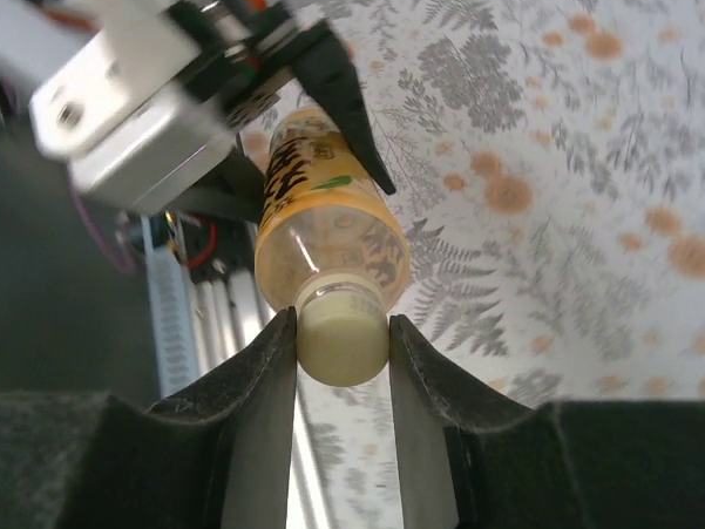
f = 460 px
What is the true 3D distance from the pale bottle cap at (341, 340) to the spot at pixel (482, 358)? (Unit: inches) They're about 12.2 inches apart.
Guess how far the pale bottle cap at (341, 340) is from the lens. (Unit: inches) Approximately 5.4 inches.
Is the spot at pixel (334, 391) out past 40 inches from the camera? no
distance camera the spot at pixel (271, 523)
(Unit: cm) The camera is 9.0 centimetres from the spot at pixel (271, 523).
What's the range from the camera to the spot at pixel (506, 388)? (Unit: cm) It's about 40.2 centimetres away.
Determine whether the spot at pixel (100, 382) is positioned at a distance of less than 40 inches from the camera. yes
